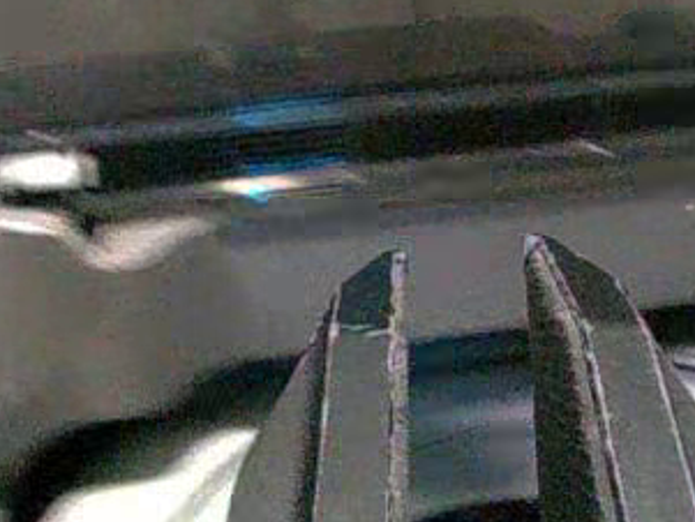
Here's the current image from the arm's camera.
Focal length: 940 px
Input: Let me know the depth of the surface at 139,391. Roughly is fine.
Output: 357 millimeters
Input: The surface at 15,262 closer than the surface at 236,333? Yes or no?
Output: yes
Input: depth of the surface at 128,17
Roughly is fine.
Output: 324 millimeters
Input: Need depth of the surface at 419,54 from the camera. Roughly is fine.
Output: 355 millimeters
Input: How far is the surface at 70,437 from where the picture was taken? Roughly is fine.
Output: 365 millimeters
Input: Depth reading at the surface at 155,21? Roughly is fine.
Output: 327 millimeters
